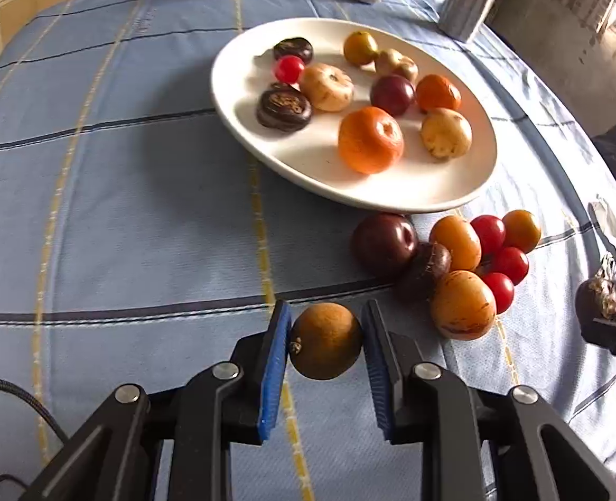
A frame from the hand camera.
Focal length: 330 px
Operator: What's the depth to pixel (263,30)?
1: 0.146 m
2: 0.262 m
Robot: 2
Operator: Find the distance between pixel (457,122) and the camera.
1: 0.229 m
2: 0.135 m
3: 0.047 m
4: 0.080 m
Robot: 1
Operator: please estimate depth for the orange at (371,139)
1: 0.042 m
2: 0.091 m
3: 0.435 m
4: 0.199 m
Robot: 4
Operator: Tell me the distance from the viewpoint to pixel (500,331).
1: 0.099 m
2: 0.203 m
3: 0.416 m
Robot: 2
